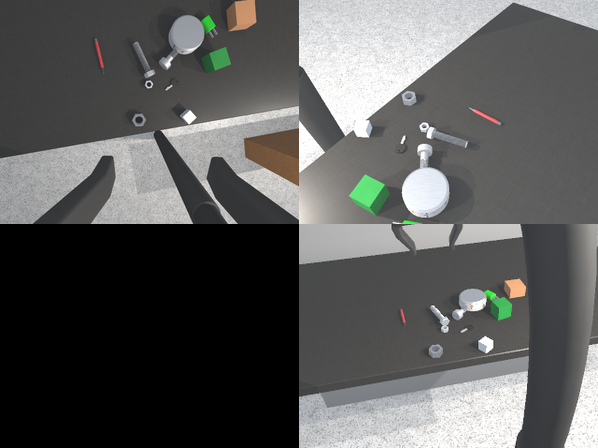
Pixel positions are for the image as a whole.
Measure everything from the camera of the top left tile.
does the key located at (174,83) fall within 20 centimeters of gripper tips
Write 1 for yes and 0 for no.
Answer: 0
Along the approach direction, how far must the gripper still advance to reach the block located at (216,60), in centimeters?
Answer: 29.2 centimeters
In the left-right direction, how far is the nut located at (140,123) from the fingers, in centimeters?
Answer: 3.4 centimeters to the left
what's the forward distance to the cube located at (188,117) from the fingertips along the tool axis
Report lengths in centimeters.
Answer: 25.8 centimeters
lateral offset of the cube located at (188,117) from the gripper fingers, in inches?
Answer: 3.6 inches to the right
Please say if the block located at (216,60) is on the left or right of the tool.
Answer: right
